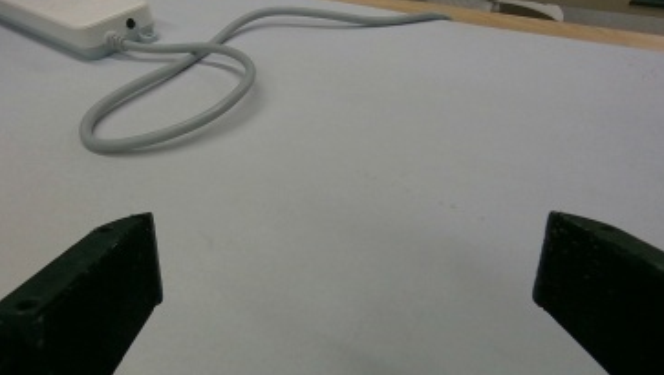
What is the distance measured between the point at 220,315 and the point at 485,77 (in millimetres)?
246

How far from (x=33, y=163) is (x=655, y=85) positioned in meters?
0.406

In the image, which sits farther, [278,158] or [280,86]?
[280,86]

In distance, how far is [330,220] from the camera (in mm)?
193

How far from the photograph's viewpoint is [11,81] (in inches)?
11.69

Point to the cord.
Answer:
(171, 97)

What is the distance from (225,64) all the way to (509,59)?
21.9 cm

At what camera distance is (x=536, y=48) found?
32.8cm

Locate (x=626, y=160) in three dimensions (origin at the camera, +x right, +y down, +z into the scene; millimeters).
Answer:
(162, -15, 228)

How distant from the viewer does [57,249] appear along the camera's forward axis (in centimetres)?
17.8

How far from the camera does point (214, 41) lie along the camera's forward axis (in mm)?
334

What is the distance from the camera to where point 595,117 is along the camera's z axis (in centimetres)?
25.7

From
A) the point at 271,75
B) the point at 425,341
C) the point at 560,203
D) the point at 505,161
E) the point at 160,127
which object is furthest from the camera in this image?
the point at 271,75

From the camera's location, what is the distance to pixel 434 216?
0.196 meters

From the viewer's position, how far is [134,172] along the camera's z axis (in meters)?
0.218

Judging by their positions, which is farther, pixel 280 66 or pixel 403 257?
pixel 280 66

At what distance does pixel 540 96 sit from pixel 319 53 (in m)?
0.165

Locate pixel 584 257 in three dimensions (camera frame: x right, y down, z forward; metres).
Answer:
(0.052, 0.014, 0.084)
